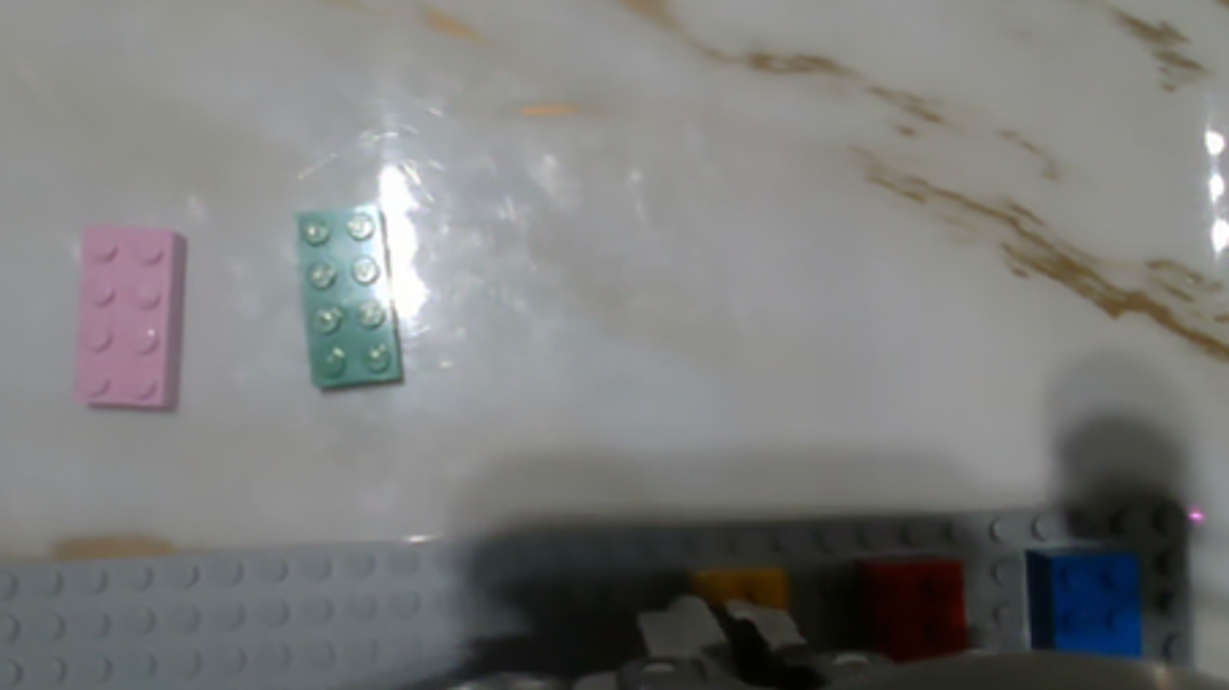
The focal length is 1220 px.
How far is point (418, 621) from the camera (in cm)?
22.6
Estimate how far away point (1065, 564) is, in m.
0.222
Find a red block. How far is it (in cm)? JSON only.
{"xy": [910, 588], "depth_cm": 22.2}
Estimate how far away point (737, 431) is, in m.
0.231
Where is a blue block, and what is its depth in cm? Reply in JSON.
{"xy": [1086, 604], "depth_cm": 22.0}
